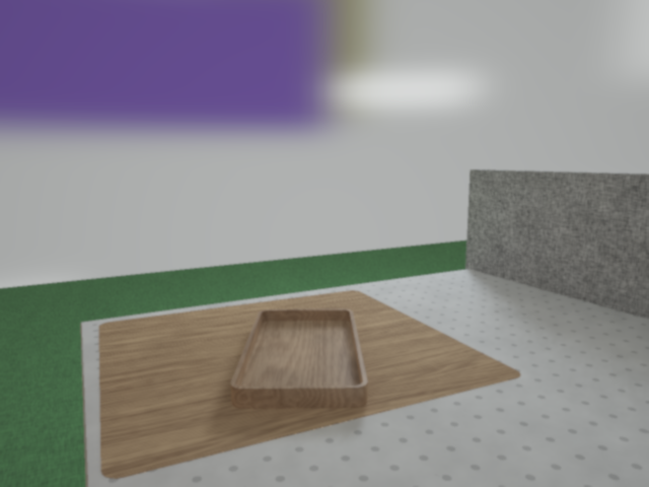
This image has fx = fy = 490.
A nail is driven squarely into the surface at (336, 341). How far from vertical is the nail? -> ~0°.
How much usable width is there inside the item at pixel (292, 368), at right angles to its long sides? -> ~0.137 metres.
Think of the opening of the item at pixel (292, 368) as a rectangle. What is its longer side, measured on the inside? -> ~0.262 metres.
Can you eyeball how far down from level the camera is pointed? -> ~10°.
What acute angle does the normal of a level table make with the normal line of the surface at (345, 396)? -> ~90°.
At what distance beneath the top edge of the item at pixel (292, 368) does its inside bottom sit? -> ~0.018 metres.
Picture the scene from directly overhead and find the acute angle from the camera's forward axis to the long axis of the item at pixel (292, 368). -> ~0°.
